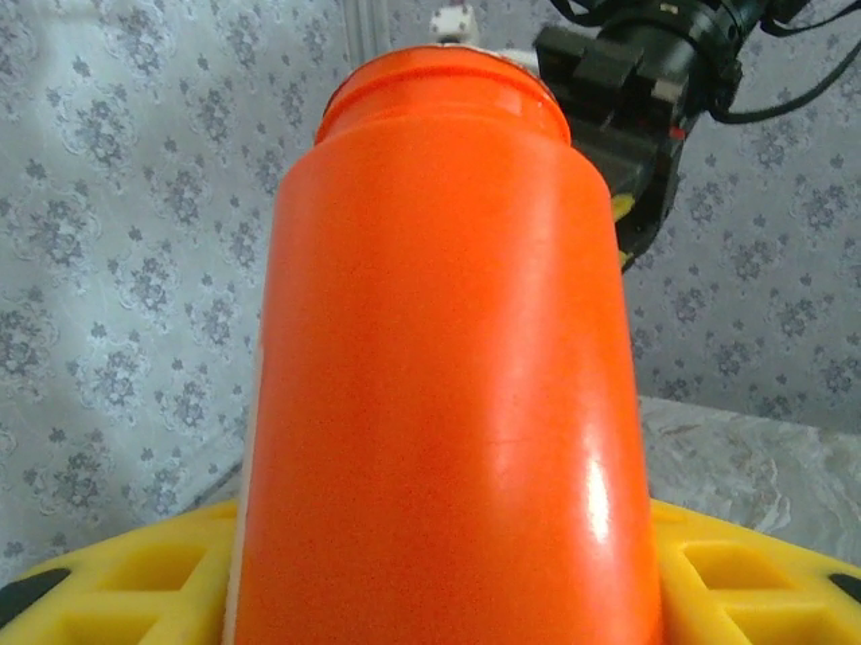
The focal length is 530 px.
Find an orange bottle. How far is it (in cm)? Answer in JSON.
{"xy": [447, 491], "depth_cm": 5.0}
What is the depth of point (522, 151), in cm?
6.2
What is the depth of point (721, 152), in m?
0.572
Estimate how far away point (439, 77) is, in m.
0.070
